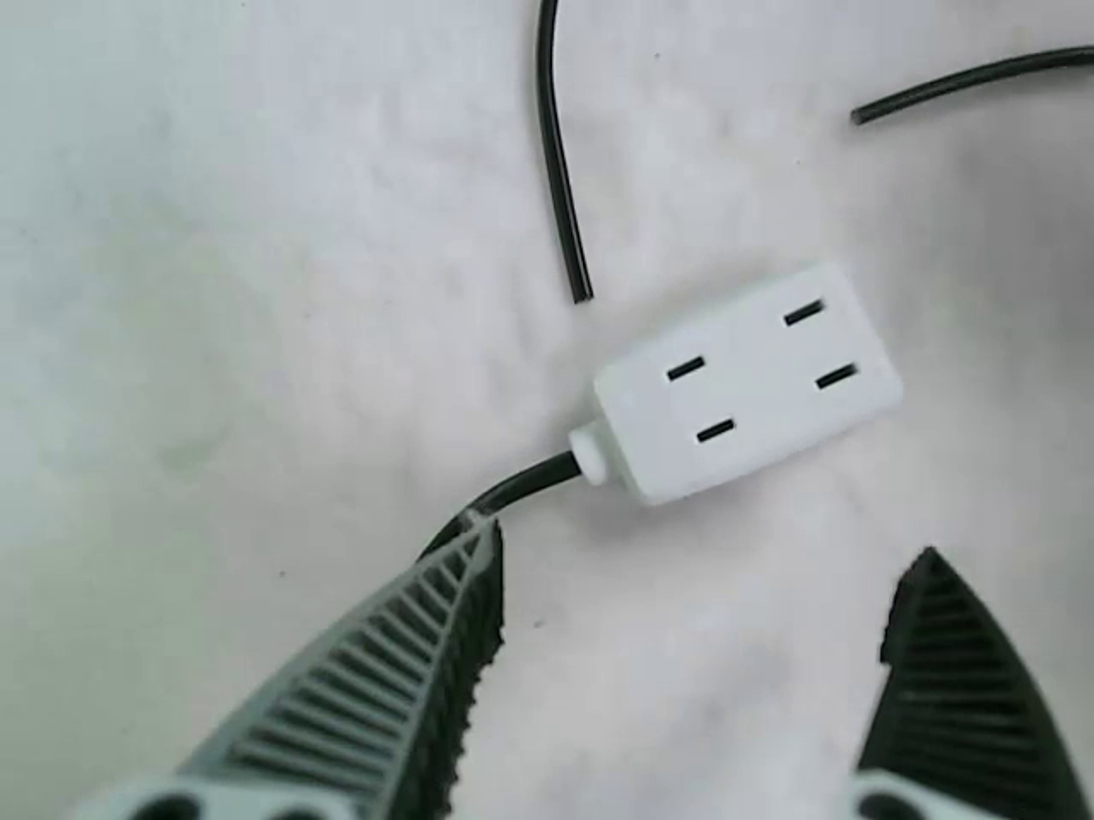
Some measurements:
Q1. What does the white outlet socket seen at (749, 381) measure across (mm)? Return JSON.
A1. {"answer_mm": 29}

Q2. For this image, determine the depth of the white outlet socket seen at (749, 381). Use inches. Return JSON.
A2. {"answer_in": 5.2}

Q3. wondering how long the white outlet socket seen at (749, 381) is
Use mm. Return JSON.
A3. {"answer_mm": 55}

